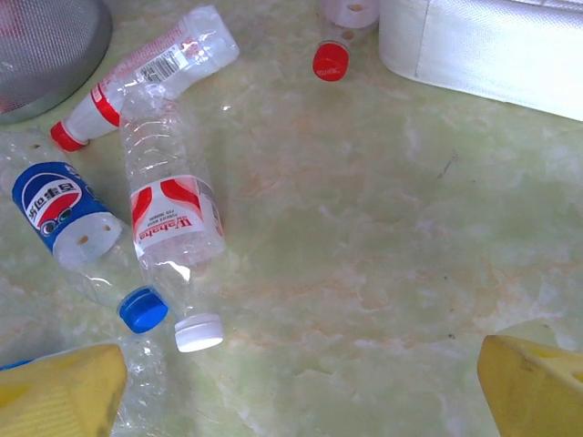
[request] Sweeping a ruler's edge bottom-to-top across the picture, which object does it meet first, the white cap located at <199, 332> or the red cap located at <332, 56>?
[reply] The white cap
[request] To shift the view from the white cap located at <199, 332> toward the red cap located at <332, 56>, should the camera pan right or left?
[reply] Right
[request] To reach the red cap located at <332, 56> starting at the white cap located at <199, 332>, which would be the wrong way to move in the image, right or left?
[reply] Left
